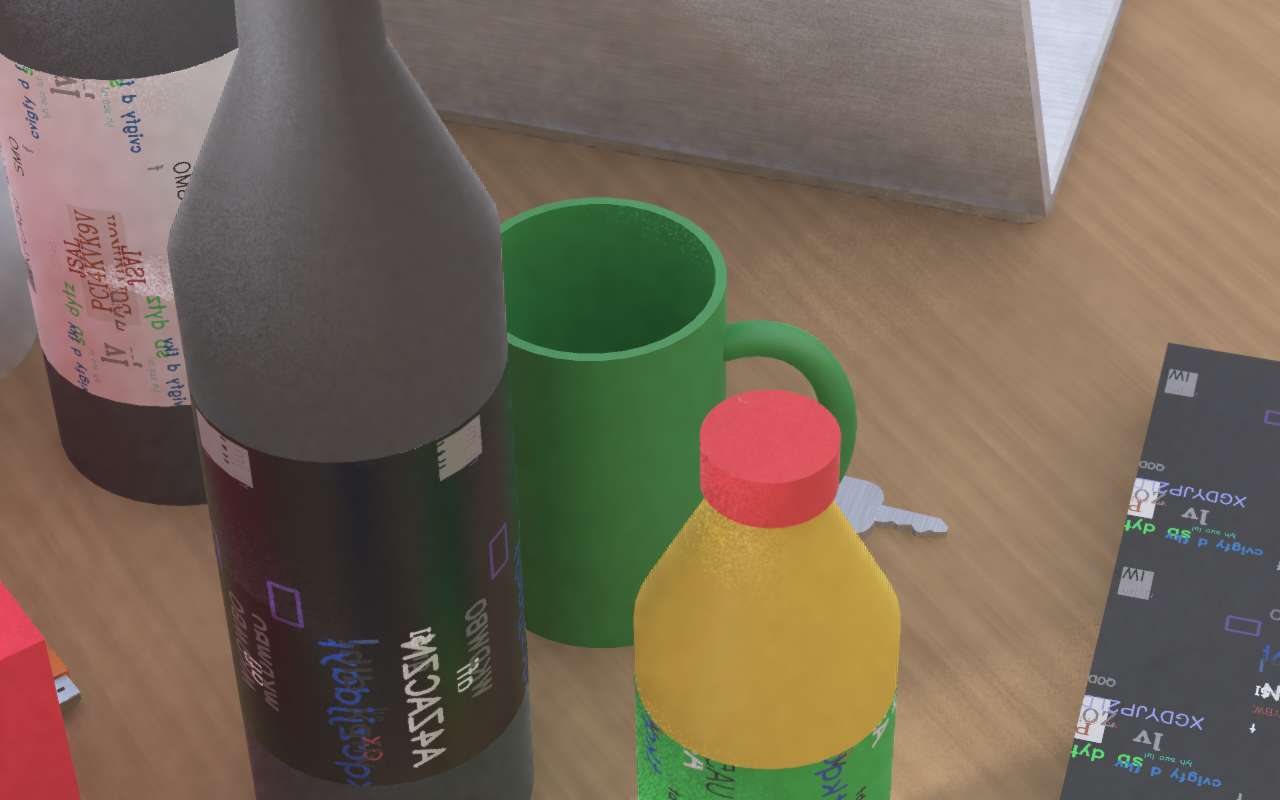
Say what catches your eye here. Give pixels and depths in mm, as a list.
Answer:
- mug (621, 407): 729 mm

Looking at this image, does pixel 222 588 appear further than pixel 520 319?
No

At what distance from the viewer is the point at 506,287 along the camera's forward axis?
773mm

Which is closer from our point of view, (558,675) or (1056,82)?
(558,675)

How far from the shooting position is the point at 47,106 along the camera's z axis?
0.746 meters

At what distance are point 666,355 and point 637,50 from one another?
18.6cm

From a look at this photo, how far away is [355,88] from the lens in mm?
588

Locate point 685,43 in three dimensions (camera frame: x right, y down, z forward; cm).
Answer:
(1.4, -11.2, 86.5)

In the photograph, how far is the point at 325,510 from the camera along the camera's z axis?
2.084ft

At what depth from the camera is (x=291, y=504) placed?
0.636 metres

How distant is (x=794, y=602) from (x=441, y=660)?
4.62 inches

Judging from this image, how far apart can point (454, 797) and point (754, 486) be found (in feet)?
0.564

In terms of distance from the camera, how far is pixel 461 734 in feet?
2.282

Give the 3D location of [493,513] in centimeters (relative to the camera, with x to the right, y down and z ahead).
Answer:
(-3.5, 2.7, 66.3)

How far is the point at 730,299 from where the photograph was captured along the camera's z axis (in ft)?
2.976

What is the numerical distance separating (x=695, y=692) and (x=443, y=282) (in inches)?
4.17

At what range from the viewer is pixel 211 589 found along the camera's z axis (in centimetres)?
80.9

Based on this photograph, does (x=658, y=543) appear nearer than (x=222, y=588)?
No
